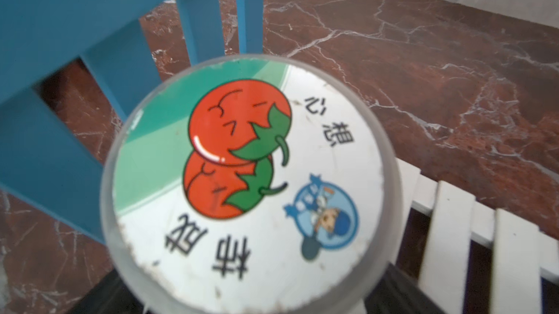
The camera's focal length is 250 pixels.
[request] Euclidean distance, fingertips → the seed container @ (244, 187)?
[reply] My estimate: 0.044 meters.
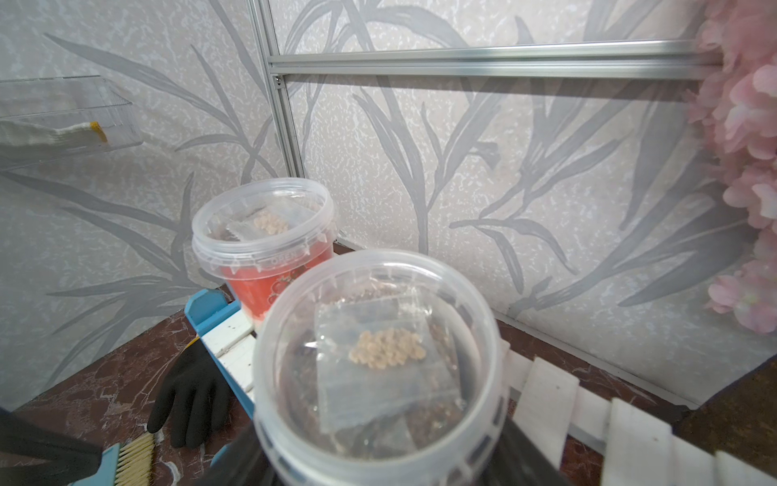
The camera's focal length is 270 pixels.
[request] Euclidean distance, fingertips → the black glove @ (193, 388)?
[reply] My estimate: 0.445 meters.
